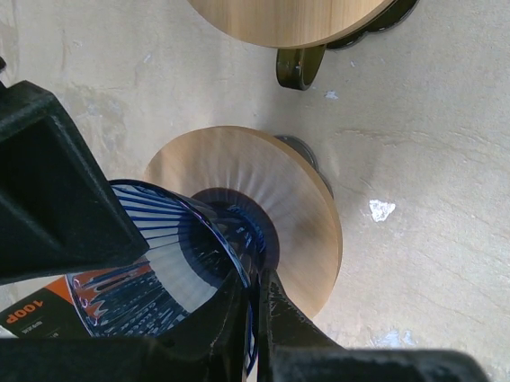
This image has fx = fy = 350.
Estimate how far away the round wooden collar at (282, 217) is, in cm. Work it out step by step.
Actual size ≈ 10.1 cm
Edge pixels: (184, 135), (339, 265)
Size in the image = √((339 - 184)² + (265 - 135)²) = 202 px
Depth = focal length · actual size / size in the image = 350 · 10.1 / 202 = 17.5 cm
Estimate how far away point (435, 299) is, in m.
0.253
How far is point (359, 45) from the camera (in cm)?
21.6
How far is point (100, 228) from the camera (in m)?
0.123
